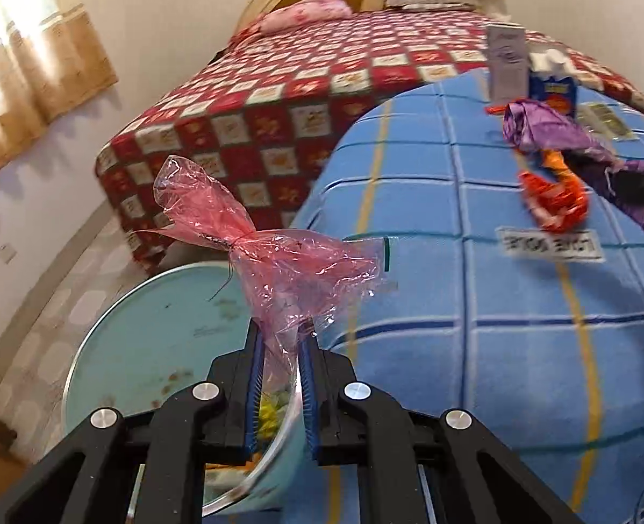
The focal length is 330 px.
[INFO] camera depth of the spot at column 191, row 235: 0.13 m
[INFO] camera-to-spot at column 30, row 174 distance: 1.13 m
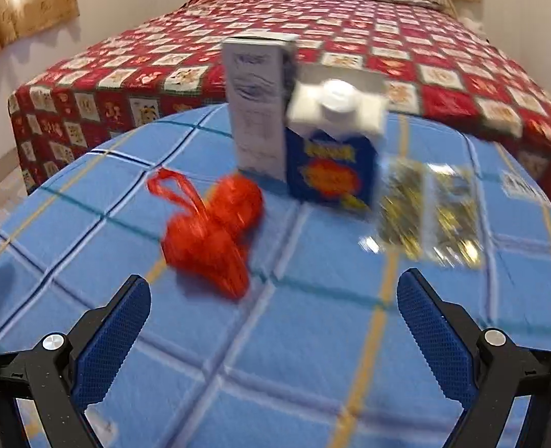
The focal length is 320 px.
[INFO] camera depth of the spot at column 419, row 36: 0.78 m
[INFO] camera-to-spot at column 210, row 60 distance: 0.58 m
